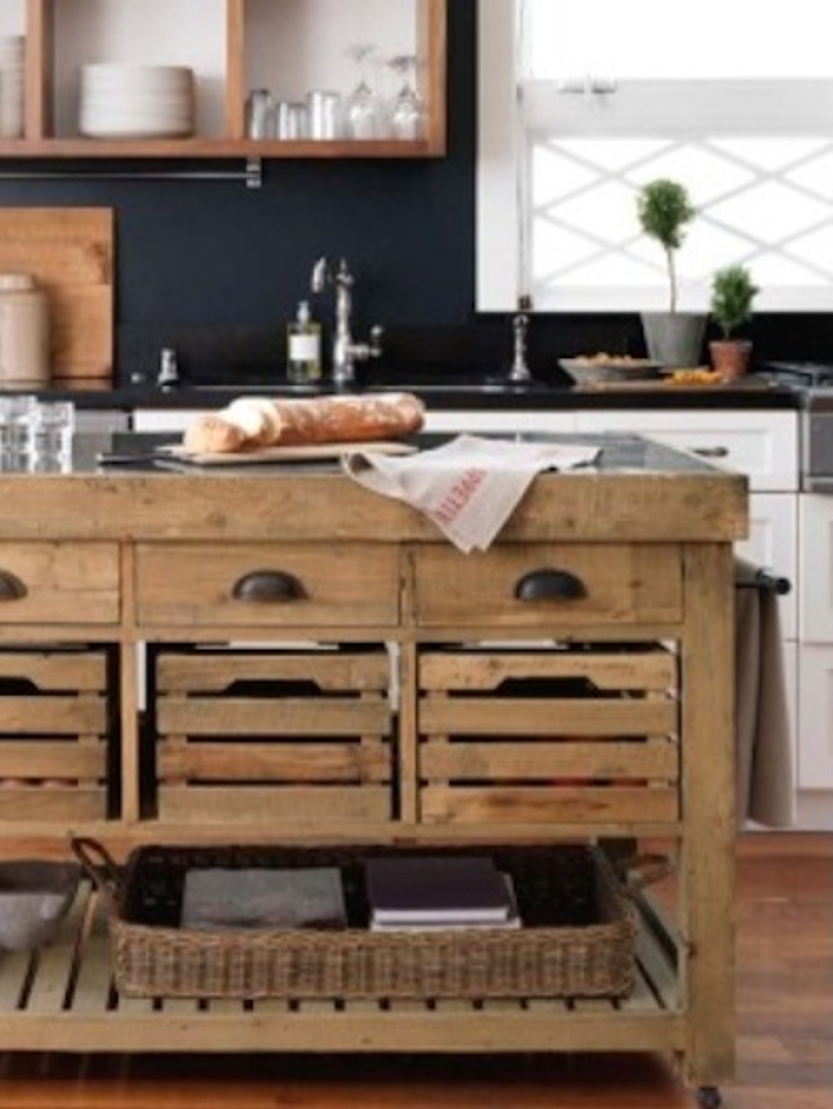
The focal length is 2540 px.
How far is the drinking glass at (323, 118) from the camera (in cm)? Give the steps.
Edges: (325, 90), (325, 140)
Physical span ≈ 12.9 cm
Span in pixels = 140 − 90 = 50 px
Depth = focal length × physical span / span in pixels = 2540 × 12.9 / 50 = 655.3 cm
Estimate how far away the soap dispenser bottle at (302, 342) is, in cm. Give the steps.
Edges: (304, 299), (304, 384)
Physical span ≈ 22.3 cm
Span in pixels = 384 − 299 = 85 px
Depth = focal length × physical span / span in pixels = 2540 × 22.3 / 85 = 666.4 cm
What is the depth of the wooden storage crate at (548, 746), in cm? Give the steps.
Edges: (417, 734), (678, 734)
Physical span ≈ 38.8 cm
Span in pixels = 678 − 417 = 261 px
Depth = focal length × physical span / span in pixels = 2540 × 38.8 / 261 = 377.6 cm
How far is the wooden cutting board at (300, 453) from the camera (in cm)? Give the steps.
Edges: (155, 456), (413, 451)
Physical span ≈ 39.7 cm
Span in pixels = √((413 − 155)² + (456 − 451)²) = 258 px
Depth = focal length × physical span / span in pixels = 2540 × 39.7 / 258 = 390.8 cm
